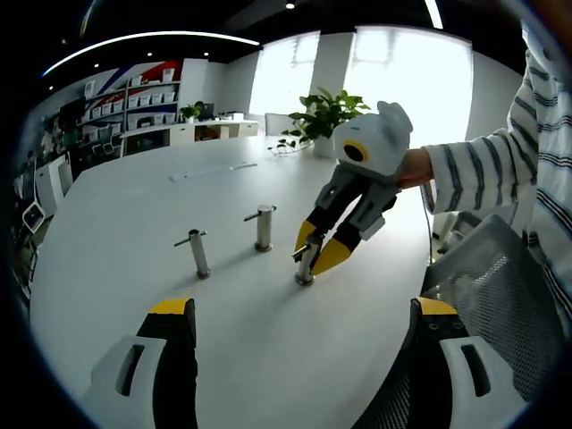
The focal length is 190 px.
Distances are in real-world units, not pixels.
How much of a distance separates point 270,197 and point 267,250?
0.181m

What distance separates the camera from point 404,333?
0.554 ft

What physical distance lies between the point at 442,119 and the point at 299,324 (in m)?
2.524

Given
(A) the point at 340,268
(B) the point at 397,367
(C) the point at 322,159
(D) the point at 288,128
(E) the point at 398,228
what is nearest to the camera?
(B) the point at 397,367

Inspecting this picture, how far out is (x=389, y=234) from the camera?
35.9 centimetres

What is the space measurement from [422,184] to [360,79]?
269.2 centimetres

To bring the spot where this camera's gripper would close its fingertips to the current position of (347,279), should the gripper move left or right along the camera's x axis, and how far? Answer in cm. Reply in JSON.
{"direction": "right", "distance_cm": 6.1}

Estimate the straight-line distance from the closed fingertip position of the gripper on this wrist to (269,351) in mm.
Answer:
77

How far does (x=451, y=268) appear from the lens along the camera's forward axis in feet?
0.734

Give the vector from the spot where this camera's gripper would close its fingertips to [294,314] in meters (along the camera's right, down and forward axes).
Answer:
(-0.009, 0.044, 0.070)

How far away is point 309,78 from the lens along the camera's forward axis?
2573mm

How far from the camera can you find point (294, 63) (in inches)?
103.76

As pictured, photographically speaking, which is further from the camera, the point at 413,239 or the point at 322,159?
the point at 322,159

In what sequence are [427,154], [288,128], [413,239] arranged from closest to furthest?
[427,154], [413,239], [288,128]

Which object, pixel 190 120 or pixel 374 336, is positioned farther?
pixel 190 120

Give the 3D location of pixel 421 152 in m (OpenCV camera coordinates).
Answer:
(0.158, -0.086, 0.197)

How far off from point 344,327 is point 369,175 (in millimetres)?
170

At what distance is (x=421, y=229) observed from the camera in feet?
1.329

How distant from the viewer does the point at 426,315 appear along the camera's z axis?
73 mm

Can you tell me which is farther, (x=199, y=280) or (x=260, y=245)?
(x=260, y=245)

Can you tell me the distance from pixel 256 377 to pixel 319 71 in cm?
326.6

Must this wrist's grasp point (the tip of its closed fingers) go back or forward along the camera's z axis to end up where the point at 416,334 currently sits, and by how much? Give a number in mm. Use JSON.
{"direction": "back", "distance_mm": 50}

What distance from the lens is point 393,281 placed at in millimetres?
245

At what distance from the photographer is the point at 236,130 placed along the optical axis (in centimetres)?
288.1

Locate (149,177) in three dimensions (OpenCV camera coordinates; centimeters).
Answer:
(-44.5, -12.3, 42.4)

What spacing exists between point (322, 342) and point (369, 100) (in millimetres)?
2724

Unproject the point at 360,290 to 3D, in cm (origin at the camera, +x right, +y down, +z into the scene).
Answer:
(8.0, 9.3, 22.7)
